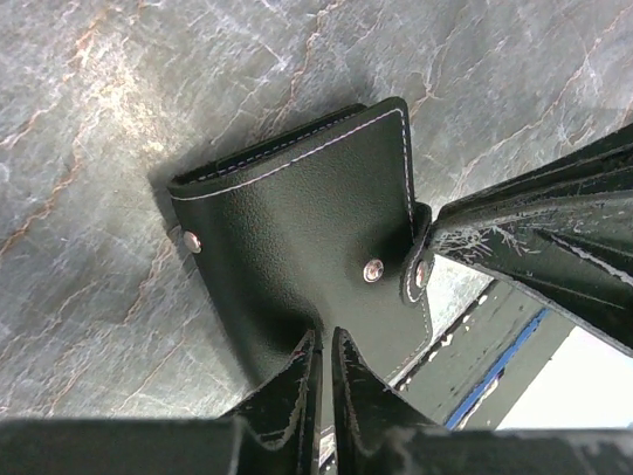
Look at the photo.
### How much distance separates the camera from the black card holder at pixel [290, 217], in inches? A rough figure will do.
5 inches

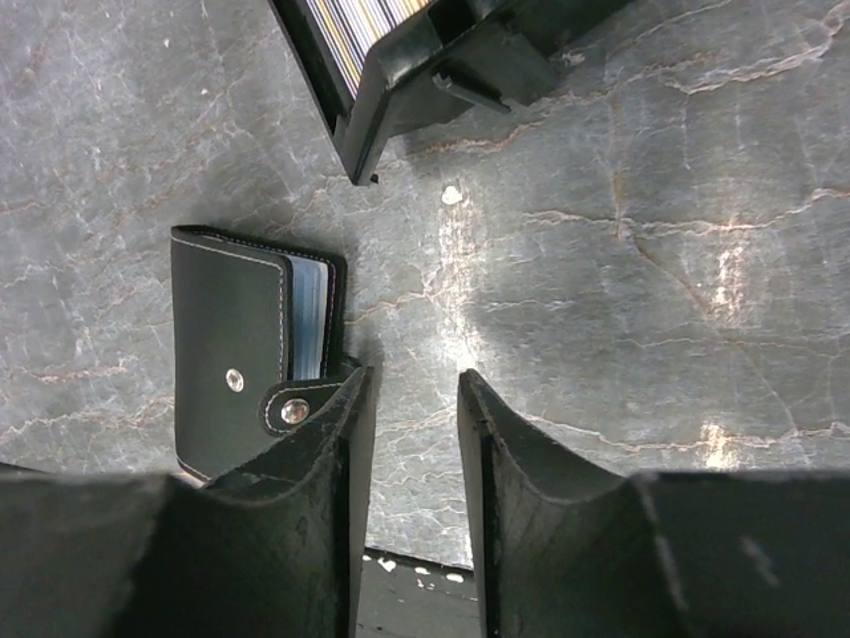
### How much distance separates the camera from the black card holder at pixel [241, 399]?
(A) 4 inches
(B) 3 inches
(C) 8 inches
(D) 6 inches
(C)

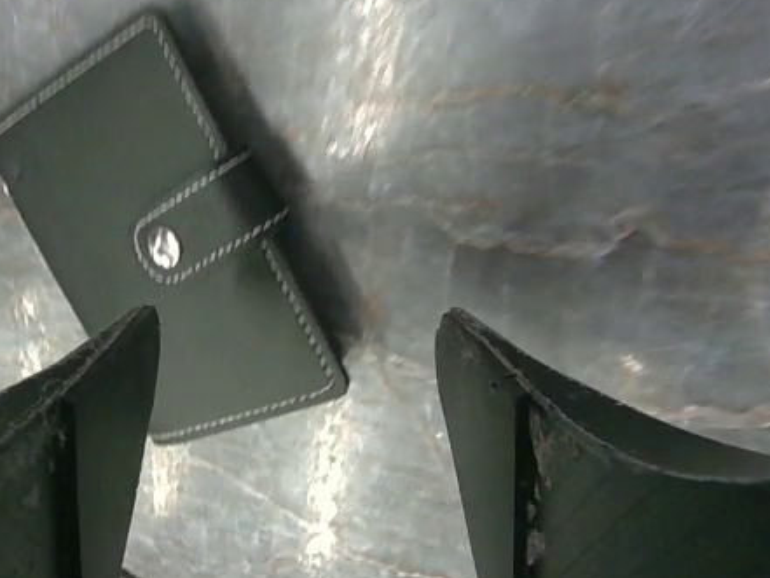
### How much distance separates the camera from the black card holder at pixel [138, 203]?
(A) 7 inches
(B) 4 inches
(A)

